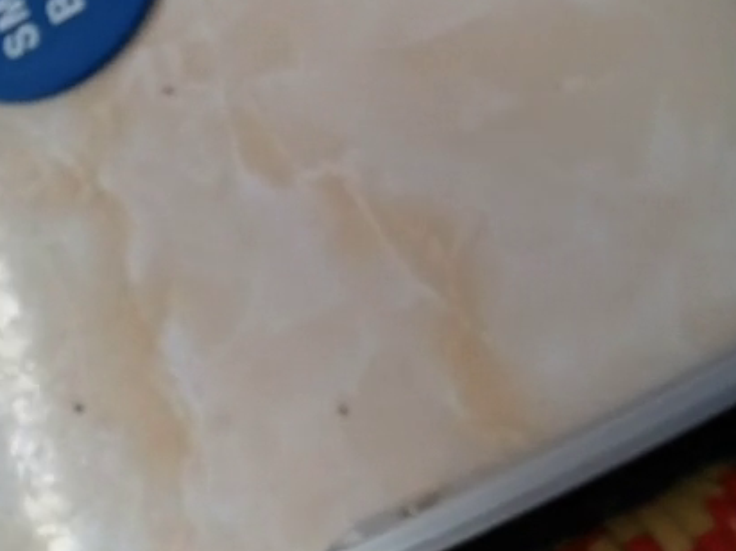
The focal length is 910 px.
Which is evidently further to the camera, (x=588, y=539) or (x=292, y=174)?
(x=292, y=174)

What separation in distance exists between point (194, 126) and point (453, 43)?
44 millimetres

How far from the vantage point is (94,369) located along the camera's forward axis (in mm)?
143

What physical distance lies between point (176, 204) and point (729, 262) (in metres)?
0.088

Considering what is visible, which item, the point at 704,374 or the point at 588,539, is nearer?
the point at 588,539

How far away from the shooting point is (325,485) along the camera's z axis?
137mm

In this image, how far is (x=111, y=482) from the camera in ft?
0.459

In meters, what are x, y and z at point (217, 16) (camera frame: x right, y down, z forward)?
(-0.025, -0.044, 0.149)

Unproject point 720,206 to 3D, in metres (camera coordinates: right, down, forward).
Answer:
(0.055, -0.010, 0.138)

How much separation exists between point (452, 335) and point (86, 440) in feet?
0.197

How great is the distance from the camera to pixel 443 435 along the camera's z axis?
13.6 cm

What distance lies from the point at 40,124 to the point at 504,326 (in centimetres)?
8.4

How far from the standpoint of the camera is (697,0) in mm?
142

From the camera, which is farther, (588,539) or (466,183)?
(466,183)

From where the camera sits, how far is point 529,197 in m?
0.140

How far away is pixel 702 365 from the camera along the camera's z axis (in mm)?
134

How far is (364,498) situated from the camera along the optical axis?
5.36 inches

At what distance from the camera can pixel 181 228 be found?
144 millimetres

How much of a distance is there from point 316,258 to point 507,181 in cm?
3.2

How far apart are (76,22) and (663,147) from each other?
0.100 meters

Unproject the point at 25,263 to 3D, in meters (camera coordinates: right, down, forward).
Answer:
(-0.057, -0.002, 0.146)
